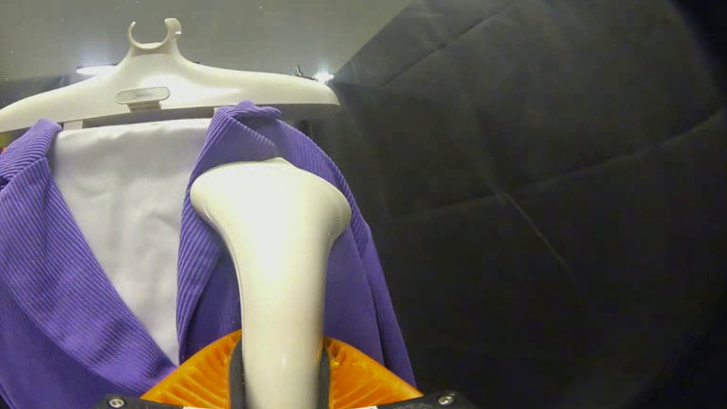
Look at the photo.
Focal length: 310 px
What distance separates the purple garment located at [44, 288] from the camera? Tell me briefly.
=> Around 99 mm.
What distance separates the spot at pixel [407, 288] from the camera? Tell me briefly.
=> It's 752 mm away.
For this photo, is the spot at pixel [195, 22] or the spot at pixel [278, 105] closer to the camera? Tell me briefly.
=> The spot at pixel [278, 105], I think.
